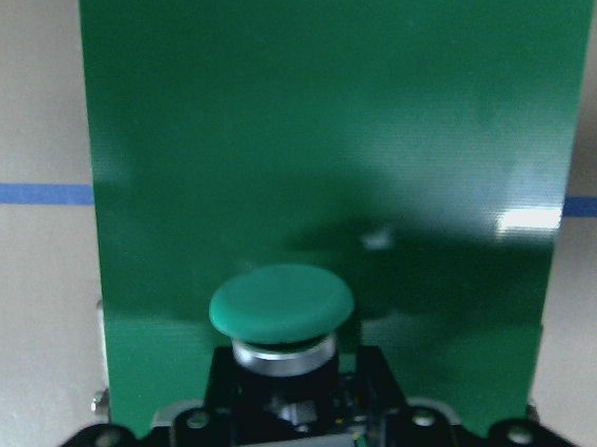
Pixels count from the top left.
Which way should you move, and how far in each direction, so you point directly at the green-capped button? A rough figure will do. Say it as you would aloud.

Left: nine millimetres and up: twenty-seven millimetres

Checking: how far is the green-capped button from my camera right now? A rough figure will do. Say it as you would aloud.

One hundred forty-four millimetres

